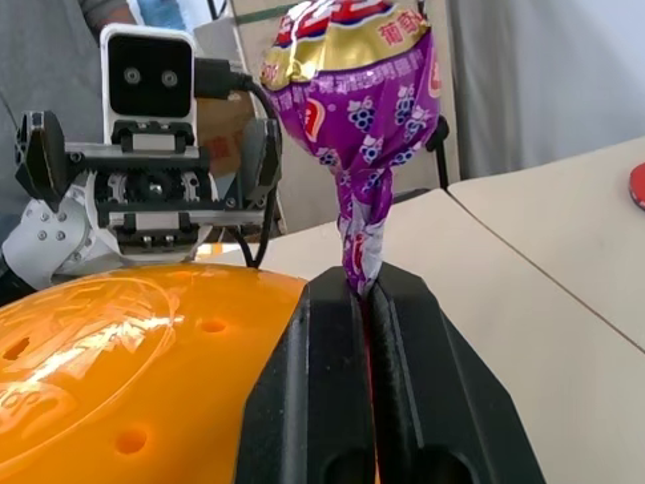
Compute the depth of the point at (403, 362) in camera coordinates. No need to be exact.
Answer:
7cm.
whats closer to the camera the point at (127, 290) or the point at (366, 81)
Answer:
The point at (366, 81).
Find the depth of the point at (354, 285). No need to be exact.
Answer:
9cm.
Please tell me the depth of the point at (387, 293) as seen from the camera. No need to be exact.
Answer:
8cm.
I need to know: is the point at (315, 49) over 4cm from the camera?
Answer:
Yes.
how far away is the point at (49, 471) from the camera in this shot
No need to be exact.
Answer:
9cm.
